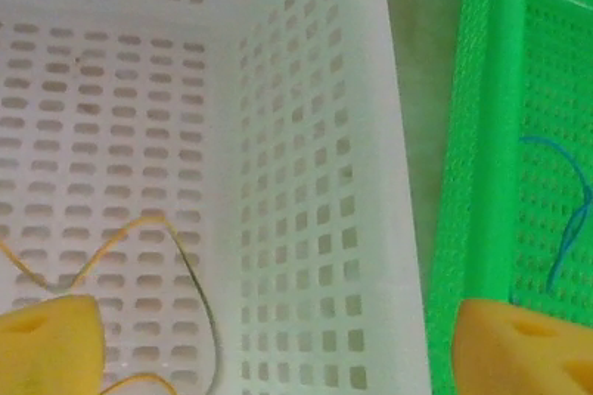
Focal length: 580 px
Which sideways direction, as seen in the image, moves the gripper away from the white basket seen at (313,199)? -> left
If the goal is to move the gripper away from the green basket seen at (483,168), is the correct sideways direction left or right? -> left
